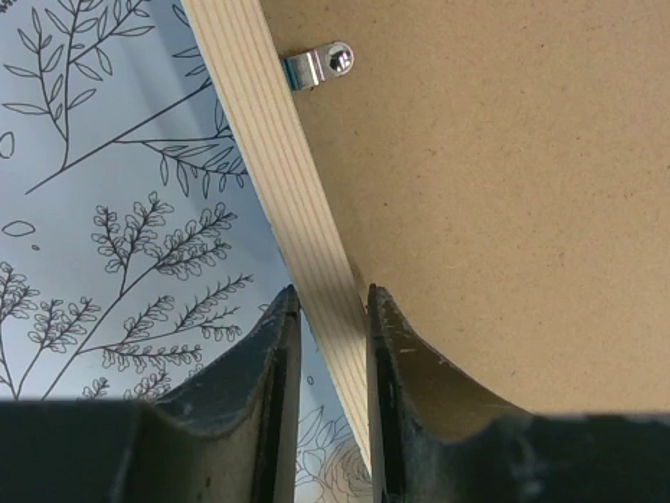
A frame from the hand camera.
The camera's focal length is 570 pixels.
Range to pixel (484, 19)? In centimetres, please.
13.3 cm.

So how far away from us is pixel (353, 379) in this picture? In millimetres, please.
154 mm.

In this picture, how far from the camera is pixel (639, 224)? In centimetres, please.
16.9 cm.

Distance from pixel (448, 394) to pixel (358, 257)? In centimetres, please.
7.5 cm.

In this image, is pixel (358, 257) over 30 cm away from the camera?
No.

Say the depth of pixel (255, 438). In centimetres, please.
5.5 cm.

